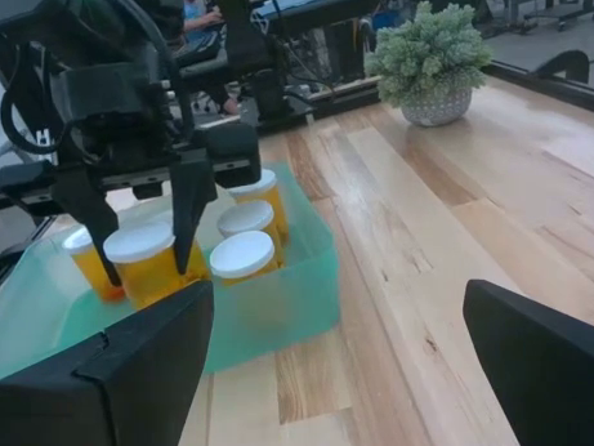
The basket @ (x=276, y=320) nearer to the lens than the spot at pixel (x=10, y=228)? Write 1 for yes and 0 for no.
1
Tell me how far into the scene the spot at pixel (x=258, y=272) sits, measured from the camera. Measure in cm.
Measured from the camera, the spot at pixel (x=258, y=272) is 27cm away.
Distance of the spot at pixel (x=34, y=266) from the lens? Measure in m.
The distance between the lens and the spot at pixel (x=34, y=266) is 0.37m.
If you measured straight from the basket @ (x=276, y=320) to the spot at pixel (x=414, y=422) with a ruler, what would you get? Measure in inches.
Straight-line distance, the basket @ (x=276, y=320) to the spot at pixel (x=414, y=422): 4in.
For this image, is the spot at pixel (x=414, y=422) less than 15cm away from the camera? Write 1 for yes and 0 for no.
0
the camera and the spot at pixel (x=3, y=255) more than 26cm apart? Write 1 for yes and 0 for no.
1
